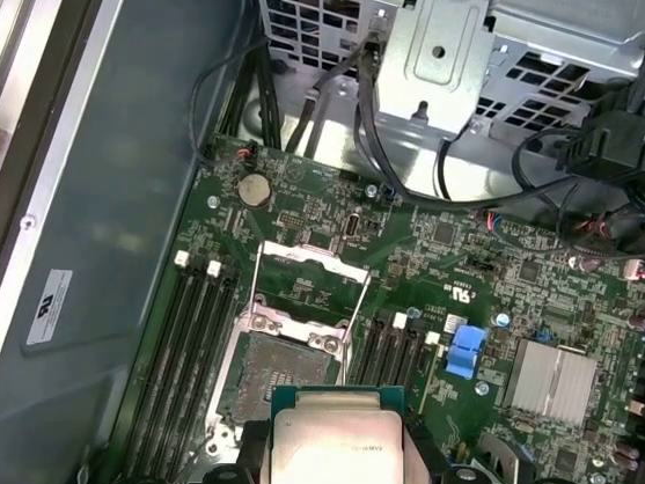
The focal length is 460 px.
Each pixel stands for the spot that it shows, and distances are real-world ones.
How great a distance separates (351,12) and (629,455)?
301 millimetres

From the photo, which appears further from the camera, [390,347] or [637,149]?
[390,347]

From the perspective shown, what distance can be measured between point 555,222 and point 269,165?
7.55 inches

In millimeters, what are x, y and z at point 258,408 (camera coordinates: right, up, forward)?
(-39, -101, 277)

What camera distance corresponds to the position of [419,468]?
0.124 m

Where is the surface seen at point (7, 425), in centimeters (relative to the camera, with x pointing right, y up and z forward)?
(-11.9, -6.9, 16.7)

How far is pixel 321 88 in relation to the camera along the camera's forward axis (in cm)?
31.6

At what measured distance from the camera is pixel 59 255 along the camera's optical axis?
16.1 centimetres

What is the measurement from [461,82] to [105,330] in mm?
213

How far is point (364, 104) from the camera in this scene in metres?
0.231

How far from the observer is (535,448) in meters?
0.279

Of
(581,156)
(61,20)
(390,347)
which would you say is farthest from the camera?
(390,347)

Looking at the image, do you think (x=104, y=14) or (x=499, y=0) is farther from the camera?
(x=499, y=0)

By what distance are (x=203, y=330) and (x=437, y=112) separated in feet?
0.602

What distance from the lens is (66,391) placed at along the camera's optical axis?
20.8 cm

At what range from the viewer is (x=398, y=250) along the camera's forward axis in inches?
11.50

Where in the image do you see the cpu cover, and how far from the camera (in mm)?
(338,268), 290 mm

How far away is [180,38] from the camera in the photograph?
0.692 ft
